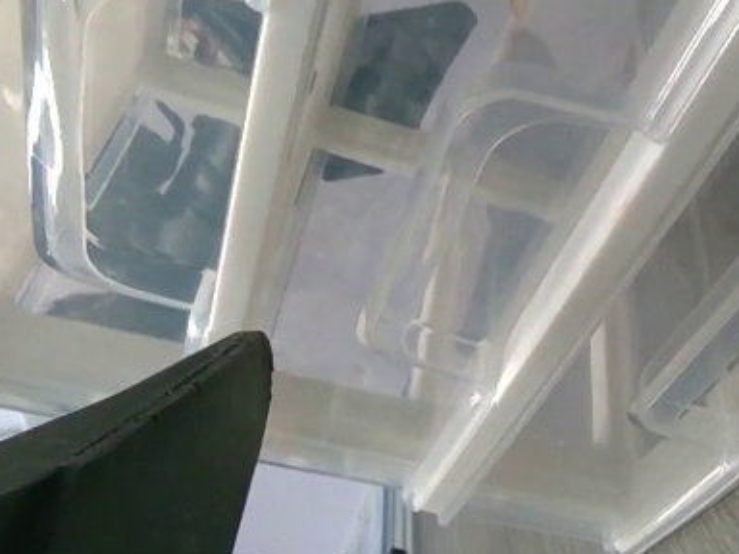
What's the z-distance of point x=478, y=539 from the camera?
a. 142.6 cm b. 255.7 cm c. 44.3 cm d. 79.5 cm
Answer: c. 44.3 cm
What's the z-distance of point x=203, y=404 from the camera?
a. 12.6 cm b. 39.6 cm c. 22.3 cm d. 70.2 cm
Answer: a. 12.6 cm
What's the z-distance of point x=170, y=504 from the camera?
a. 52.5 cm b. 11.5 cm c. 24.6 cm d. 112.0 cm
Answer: b. 11.5 cm
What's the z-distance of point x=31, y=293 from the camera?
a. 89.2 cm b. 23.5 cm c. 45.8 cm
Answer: b. 23.5 cm
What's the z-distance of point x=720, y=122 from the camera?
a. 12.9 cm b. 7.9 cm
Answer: a. 12.9 cm
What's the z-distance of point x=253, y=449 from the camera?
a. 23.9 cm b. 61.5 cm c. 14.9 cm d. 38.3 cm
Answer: c. 14.9 cm
